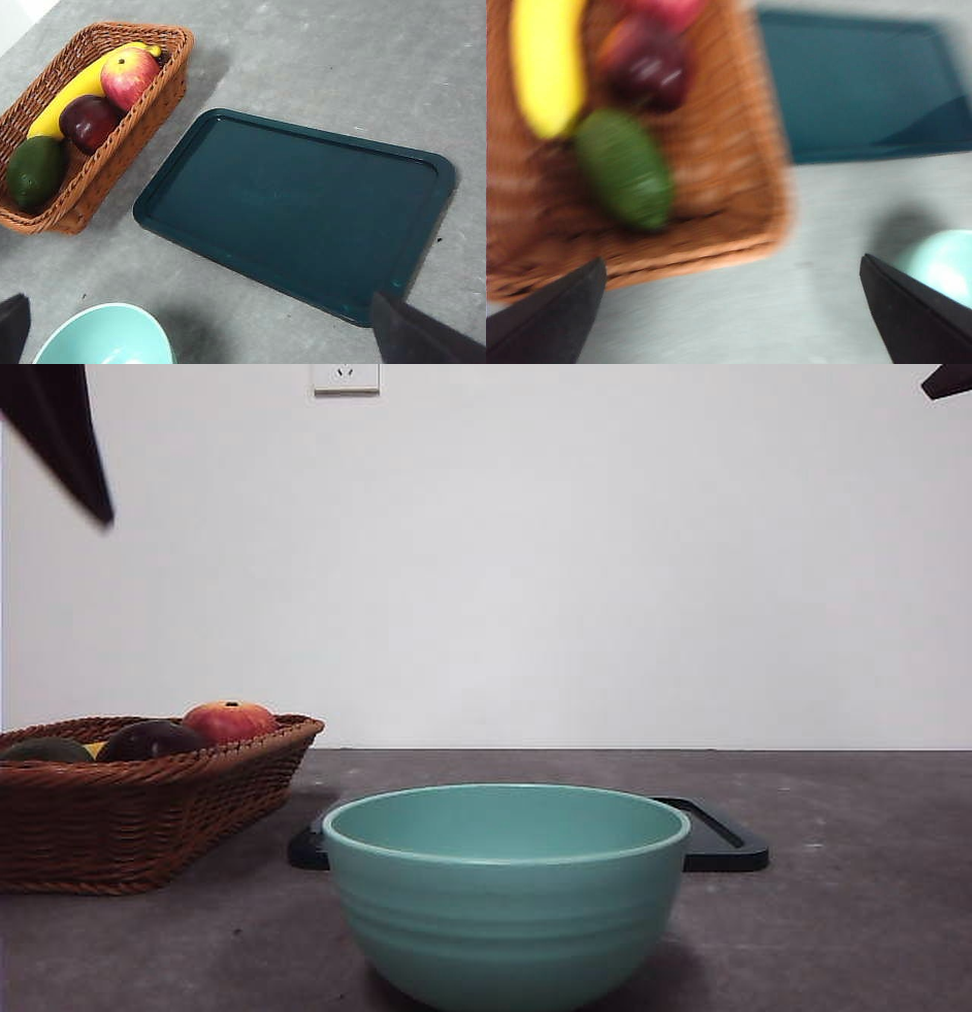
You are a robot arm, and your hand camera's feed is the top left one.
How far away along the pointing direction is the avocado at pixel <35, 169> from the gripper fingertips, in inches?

14.9 inches.

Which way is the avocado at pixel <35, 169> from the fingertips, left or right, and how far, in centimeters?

Best guess: 17.9 centimeters to the left.

